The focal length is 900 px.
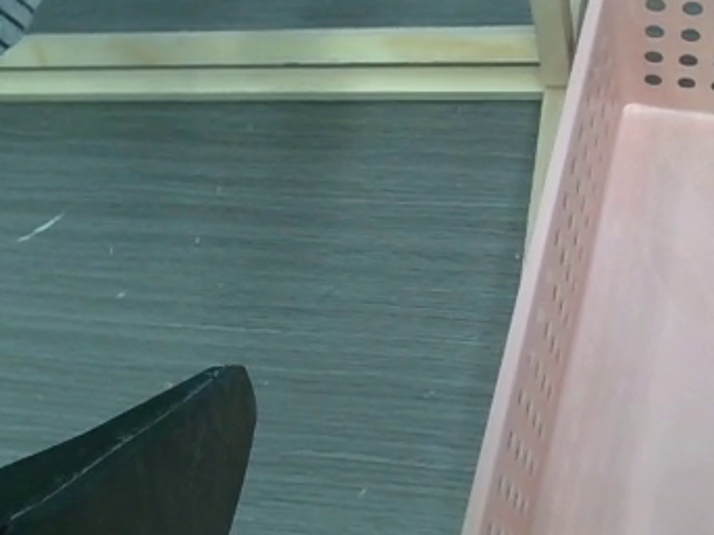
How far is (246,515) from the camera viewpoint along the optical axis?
384mm

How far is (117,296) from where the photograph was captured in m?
0.445

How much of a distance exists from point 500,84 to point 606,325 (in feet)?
0.412

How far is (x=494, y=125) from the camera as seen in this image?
1.391ft

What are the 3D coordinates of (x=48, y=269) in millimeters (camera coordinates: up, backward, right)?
(-1, -462, -143)

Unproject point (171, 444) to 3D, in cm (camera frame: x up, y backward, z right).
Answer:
(-2.3, -12.3, -2.3)

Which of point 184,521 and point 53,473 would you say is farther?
point 184,521

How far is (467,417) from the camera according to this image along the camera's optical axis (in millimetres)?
372

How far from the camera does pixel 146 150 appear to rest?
474 mm

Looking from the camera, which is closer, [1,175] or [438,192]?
[438,192]

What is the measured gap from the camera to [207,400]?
137 mm

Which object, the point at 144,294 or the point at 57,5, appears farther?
the point at 57,5

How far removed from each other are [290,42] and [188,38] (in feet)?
0.168

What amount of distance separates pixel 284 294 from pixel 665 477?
0.612 ft

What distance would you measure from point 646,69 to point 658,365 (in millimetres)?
129

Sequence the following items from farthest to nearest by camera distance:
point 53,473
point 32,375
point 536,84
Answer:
point 32,375
point 536,84
point 53,473

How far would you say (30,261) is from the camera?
0.467 meters

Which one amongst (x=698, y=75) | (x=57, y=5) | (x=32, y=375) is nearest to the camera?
(x=698, y=75)

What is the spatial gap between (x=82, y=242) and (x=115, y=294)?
36 millimetres

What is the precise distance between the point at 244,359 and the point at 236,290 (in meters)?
0.034

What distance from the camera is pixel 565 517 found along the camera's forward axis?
0.341 m

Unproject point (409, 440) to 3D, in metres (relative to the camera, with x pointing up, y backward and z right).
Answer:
(-0.072, -0.375, 0.023)

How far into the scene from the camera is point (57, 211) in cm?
47.5
